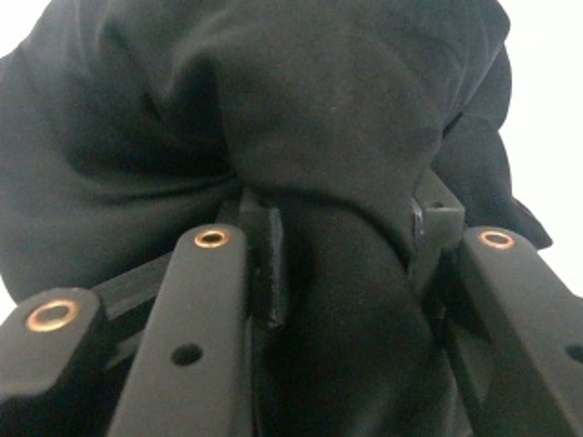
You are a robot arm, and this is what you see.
From the cloth seen at 321,137 to the surface at 19,77 it is 0.092m.
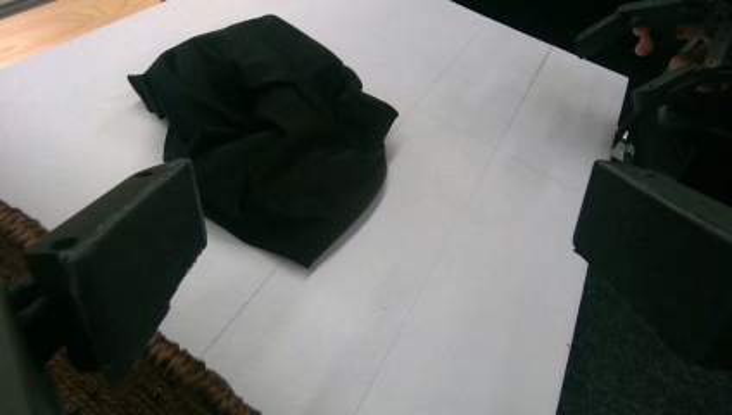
From the surface at 541,255 to the cloth seen at 277,147 it is 0.224m.
